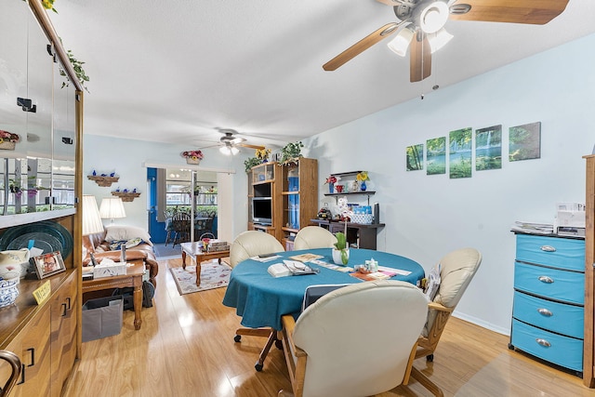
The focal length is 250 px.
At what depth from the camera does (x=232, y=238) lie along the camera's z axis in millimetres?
6266

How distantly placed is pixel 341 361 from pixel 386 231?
2.56 meters

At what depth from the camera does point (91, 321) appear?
2254 millimetres

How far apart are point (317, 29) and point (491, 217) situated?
2.35 m

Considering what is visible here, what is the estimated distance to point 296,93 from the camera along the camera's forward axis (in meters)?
2.93

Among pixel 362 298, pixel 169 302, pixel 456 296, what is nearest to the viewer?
pixel 362 298

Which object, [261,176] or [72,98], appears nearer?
[72,98]

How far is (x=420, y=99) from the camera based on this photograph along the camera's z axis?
3057 millimetres

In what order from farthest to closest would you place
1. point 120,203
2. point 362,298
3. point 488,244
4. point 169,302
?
point 120,203, point 169,302, point 488,244, point 362,298

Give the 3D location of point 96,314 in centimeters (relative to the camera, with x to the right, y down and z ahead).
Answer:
(-181, 105, 226)

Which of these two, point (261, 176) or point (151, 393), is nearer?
point (151, 393)

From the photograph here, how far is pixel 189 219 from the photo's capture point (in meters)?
6.39

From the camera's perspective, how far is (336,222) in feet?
12.7

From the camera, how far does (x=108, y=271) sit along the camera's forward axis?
2.30m

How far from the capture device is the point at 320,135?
4707mm

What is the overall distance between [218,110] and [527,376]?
4.03 m

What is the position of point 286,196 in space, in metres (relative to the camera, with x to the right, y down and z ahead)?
(-0.22, -0.04, 5.13)

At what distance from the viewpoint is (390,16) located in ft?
5.59

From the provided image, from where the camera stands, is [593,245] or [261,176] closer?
[593,245]

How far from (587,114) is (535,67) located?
1.89ft

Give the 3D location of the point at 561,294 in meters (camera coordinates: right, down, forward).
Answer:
(1.95, 0.71, 1.85)

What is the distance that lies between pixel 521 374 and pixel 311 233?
2075 millimetres

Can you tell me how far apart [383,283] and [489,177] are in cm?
219
